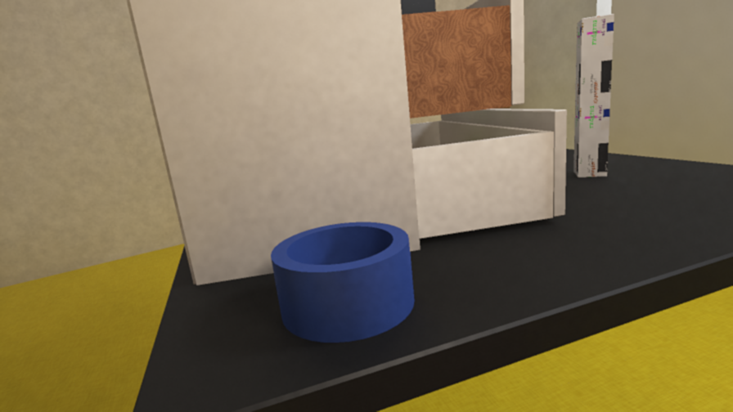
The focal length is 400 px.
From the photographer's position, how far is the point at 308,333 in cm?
25.7

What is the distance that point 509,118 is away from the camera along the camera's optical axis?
0.48 meters

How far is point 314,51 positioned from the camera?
332 mm

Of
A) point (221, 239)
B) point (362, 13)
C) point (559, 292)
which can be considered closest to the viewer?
point (559, 292)

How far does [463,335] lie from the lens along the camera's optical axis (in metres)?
0.24

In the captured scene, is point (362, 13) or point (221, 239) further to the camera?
point (221, 239)

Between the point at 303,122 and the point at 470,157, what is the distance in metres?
0.16

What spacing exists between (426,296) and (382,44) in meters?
0.21

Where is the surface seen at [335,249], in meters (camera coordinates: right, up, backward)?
(-0.026, -0.036, -0.328)

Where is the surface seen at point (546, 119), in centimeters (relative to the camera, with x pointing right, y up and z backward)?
(18.0, 8.6, -40.2)

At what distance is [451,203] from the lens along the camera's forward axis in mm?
395

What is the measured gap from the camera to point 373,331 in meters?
0.25

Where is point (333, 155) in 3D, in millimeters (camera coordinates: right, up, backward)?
(-29, 44, -354)

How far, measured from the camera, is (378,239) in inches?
12.39

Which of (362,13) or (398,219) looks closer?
(362,13)

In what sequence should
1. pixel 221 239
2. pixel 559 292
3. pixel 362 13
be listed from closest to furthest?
pixel 559 292 → pixel 362 13 → pixel 221 239

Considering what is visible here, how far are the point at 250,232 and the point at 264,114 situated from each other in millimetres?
104

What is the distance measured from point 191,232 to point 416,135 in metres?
0.45

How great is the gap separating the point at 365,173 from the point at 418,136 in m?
0.37

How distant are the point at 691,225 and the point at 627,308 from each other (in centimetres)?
15.8

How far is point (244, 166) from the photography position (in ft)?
1.13

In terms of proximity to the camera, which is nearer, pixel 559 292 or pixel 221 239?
pixel 559 292

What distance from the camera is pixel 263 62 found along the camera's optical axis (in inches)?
12.92
